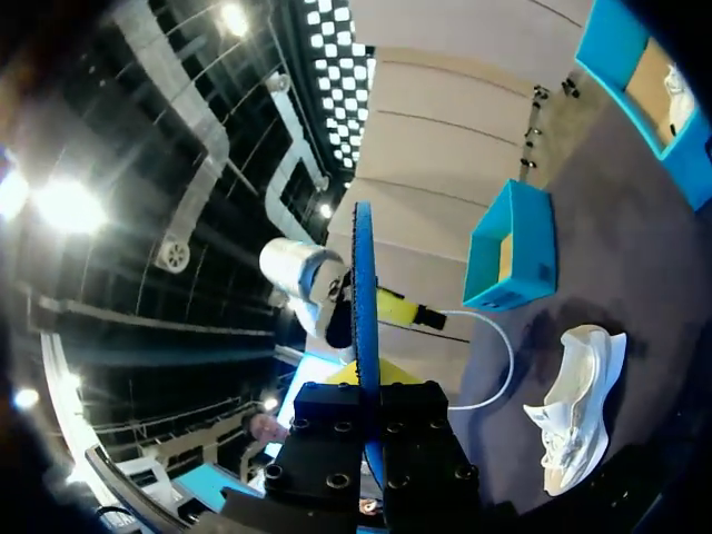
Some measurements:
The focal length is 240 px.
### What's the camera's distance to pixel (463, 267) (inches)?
roughly 75.6 in

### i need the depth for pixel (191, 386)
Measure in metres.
roughly 3.693 m

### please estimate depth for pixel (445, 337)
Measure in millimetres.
roughly 1938 mm

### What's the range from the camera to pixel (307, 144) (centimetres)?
roughly 590.9 cm

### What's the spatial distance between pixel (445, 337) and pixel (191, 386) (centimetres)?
roughly 545.3 cm

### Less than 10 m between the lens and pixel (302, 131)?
yes

